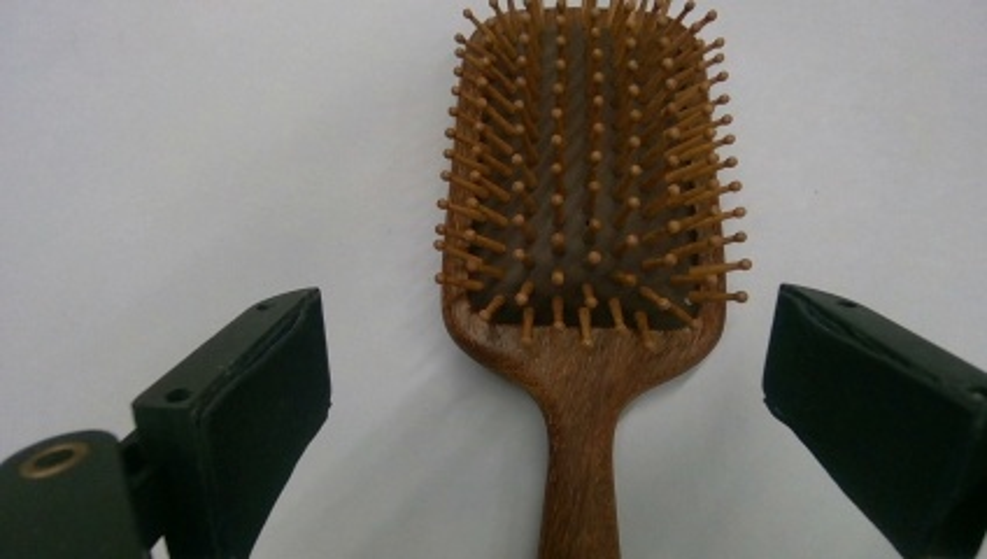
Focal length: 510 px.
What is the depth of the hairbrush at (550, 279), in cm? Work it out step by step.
Real span ≈ 8.0 cm
Endpoints: (436, 279), (725, 279)
Apparent span = 725 − 436 = 289 px
Distance from the camera = focal length × real span ÷ apparent span = 510 × 8.0 ÷ 289 = 14.1 cm
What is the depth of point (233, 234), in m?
0.174
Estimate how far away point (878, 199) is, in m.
0.164
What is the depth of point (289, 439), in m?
0.080
